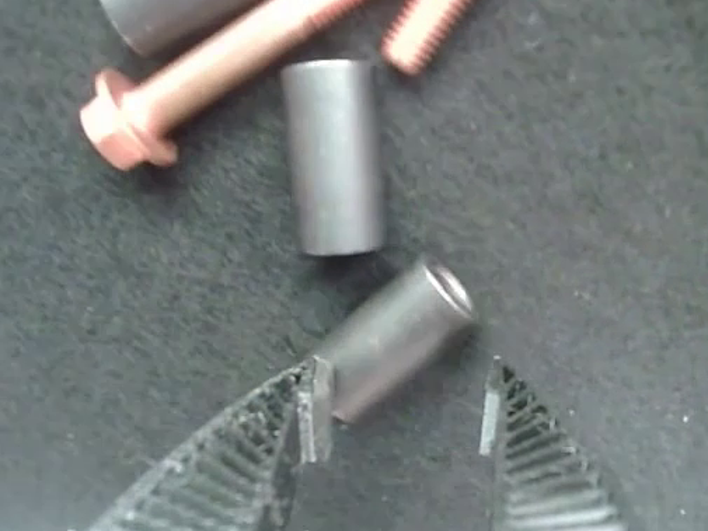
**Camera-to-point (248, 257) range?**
0.139 metres

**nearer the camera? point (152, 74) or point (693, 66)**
Point (693, 66)

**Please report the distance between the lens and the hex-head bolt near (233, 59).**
0.126 metres

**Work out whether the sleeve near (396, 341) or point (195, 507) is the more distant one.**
The sleeve near (396, 341)

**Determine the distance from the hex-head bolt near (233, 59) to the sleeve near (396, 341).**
0.063 metres

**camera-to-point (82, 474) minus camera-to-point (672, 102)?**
0.037 metres

